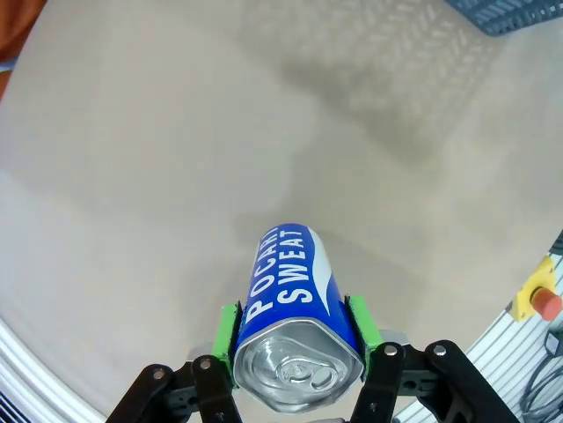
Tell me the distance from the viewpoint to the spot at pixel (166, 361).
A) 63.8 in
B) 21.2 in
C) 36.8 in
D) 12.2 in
D
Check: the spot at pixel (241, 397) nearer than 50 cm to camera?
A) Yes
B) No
A
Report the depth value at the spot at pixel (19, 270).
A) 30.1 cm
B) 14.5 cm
A
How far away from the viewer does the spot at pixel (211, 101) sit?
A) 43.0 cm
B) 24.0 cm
B
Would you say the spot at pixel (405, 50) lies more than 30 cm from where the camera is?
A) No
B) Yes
A
